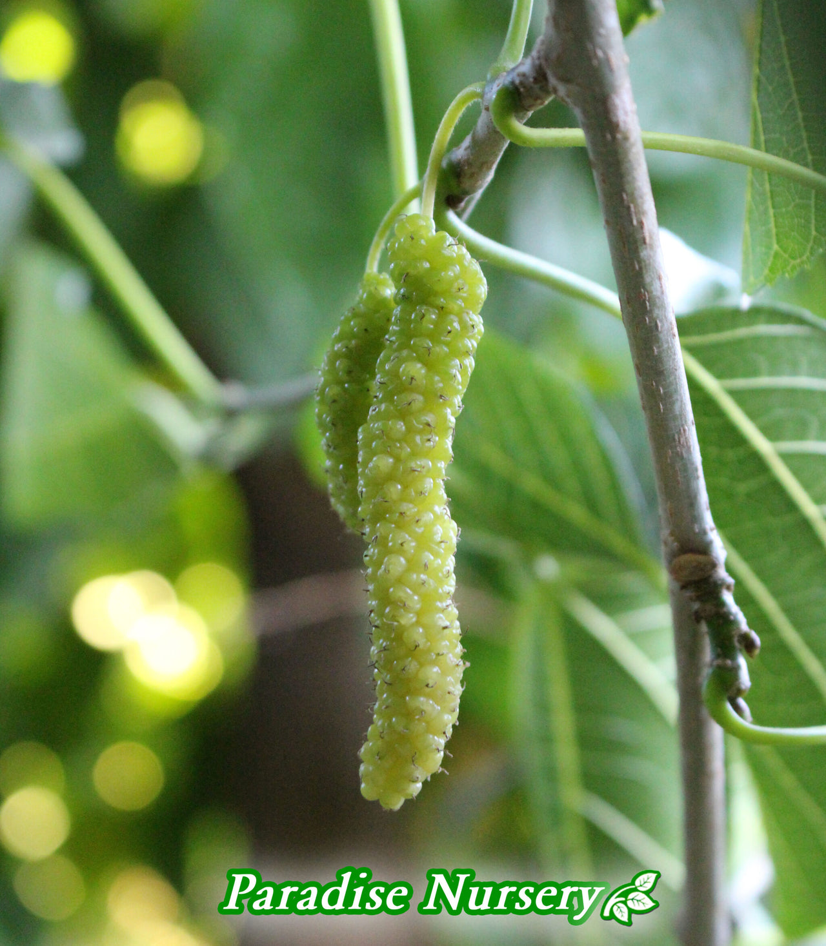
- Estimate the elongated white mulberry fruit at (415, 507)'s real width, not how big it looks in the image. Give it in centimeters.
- Around 1.1 centimeters
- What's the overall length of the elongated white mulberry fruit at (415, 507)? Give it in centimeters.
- Around 7.7 centimeters
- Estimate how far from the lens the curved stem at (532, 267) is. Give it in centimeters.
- Around 20.4 centimeters
